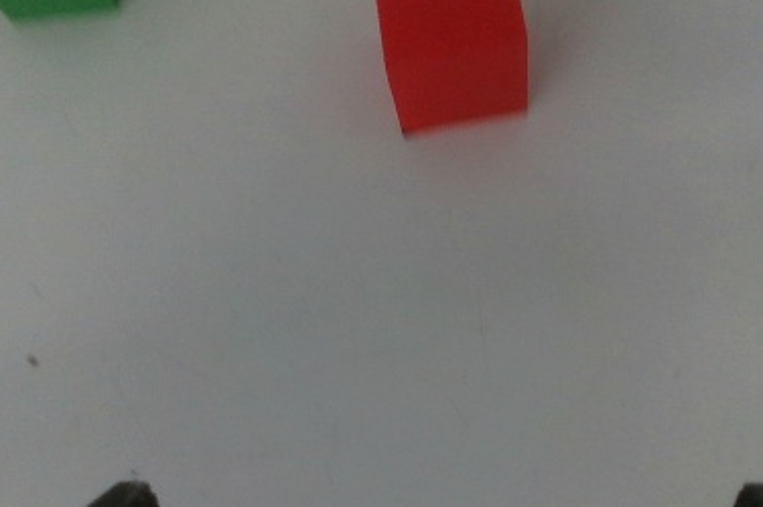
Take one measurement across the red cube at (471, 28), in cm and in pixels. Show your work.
Real size ≈ 4.9 cm
Endpoints: (382, 42), (524, 21)
Size in pixels = sqrt((524 - 382)^2 + (42 - 21)^2) = 144 px
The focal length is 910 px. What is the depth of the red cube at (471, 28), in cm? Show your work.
Distance from the camera = focal length * real size / size in pixels = 910 * 4.9 / 144 = 31.0 cm
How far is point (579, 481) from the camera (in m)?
0.313
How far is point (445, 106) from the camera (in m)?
0.346
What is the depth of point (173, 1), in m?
0.403
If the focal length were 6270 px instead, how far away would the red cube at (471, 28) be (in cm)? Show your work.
Distance from the camera = focal length * real size / size in pixels = 6270 * 4.9 / 144 = 213.4 cm
